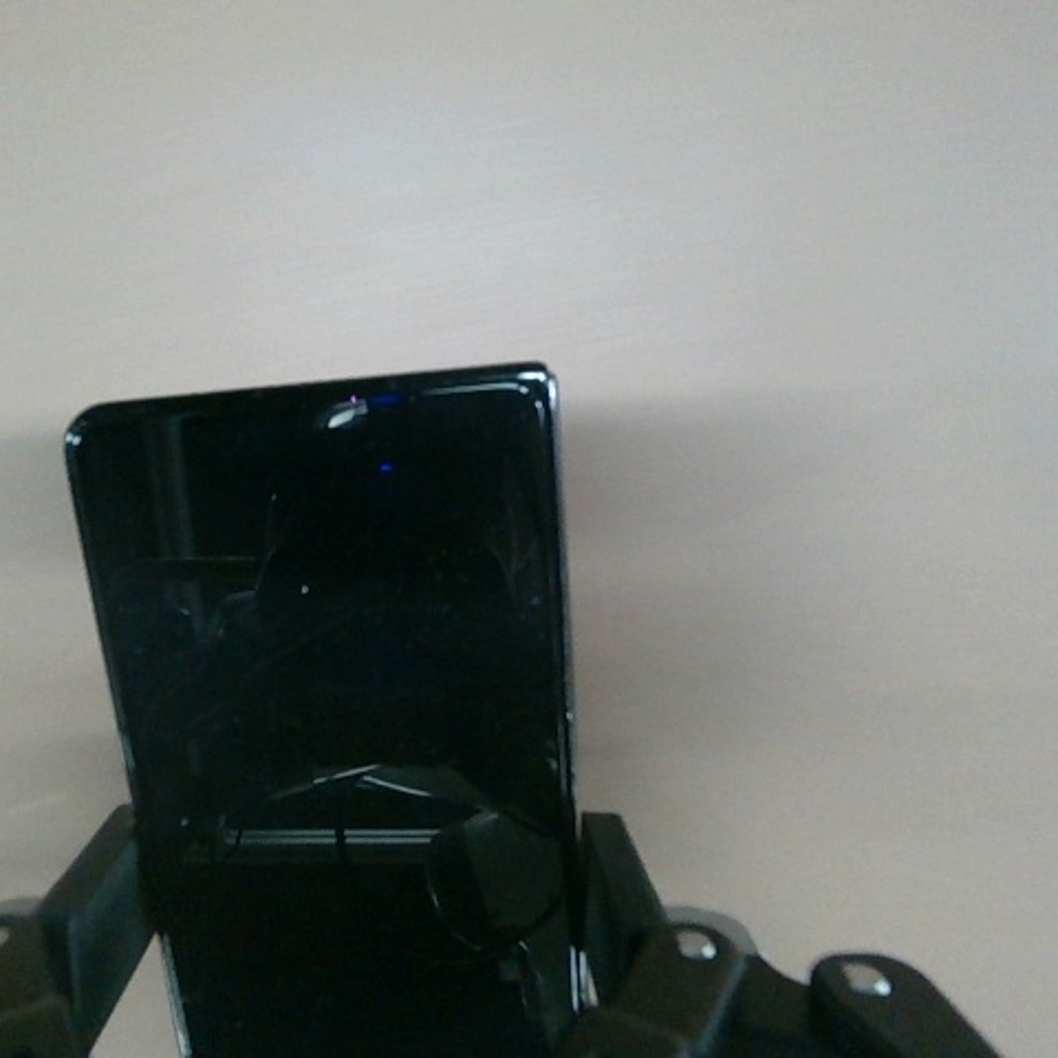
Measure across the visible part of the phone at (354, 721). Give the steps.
Actual span ≈ 6.9 cm
Opposite edges: (123, 737), (570, 708)
Apparent span = √((570 - 123)² + (737 - 708)²) = 448 px
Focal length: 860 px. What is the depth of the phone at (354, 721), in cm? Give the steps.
Distance from the camera = focal length × actual span / apparent span = 860 × 6.9 / 448 = 13.2 cm
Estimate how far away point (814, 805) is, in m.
0.200
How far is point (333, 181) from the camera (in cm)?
17.7
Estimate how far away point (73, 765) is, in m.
0.199
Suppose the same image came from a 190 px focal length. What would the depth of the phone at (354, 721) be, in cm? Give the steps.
Distance from the camera = focal length × actual span / apparent span = 190 × 6.9 / 448 = 2.9 cm
